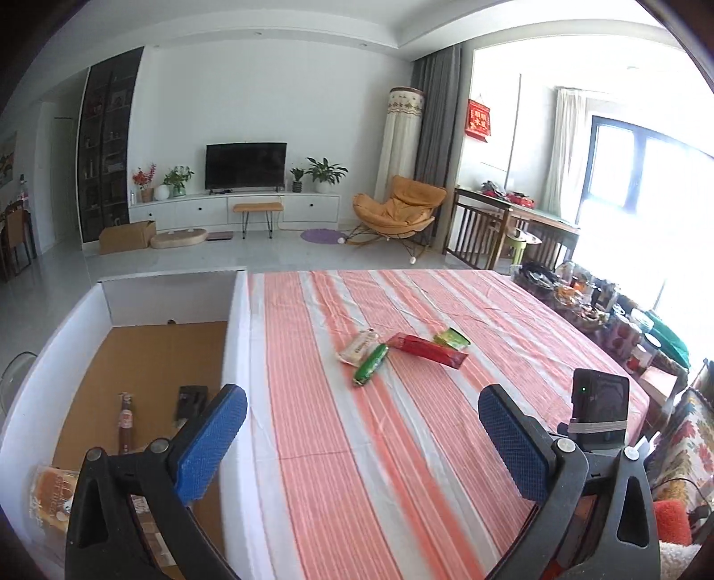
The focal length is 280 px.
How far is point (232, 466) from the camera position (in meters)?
0.161

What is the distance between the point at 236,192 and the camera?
2504mm

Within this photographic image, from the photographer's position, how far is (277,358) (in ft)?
1.317

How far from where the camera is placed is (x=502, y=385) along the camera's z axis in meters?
0.403

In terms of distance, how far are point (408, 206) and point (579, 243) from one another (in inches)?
85.68

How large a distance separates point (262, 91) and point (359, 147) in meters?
1.281

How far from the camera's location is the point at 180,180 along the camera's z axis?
221.1 centimetres

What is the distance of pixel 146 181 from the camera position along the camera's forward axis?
2056mm

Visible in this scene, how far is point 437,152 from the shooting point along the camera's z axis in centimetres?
240.7

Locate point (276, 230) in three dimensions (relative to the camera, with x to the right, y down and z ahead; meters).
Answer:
(-0.879, -0.785, 2.710)

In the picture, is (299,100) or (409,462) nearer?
(409,462)

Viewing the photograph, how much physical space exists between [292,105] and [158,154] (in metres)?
1.545

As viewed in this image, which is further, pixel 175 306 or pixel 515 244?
pixel 515 244

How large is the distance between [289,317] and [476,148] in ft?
8.863

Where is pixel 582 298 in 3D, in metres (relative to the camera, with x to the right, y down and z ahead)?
(0.839, -0.027, 0.793)

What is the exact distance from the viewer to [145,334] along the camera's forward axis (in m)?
0.379

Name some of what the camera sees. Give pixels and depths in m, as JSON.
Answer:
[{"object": "white box wall", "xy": [234, 357], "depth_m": 0.253}]

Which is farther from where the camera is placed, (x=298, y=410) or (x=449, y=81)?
(x=449, y=81)
